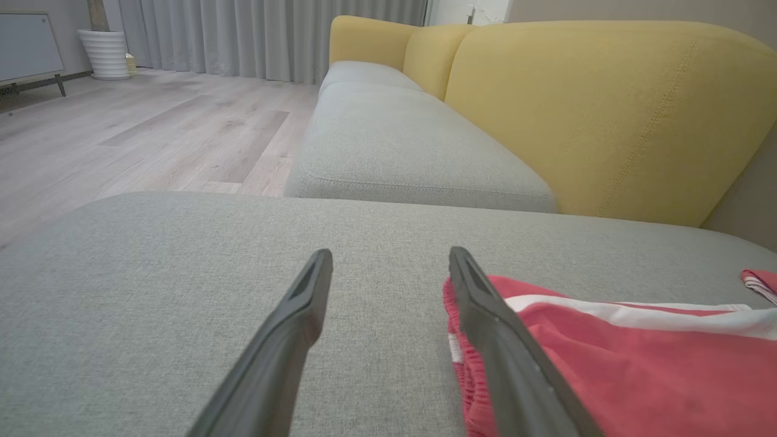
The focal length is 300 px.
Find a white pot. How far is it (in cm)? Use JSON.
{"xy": [104, 43], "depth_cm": 226.4}
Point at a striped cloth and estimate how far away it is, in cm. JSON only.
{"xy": [665, 365], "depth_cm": 18.9}
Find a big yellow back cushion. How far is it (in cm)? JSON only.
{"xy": [627, 104], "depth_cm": 52.4}
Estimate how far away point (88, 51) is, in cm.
227.5
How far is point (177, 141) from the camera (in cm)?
144.2
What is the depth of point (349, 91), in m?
1.10
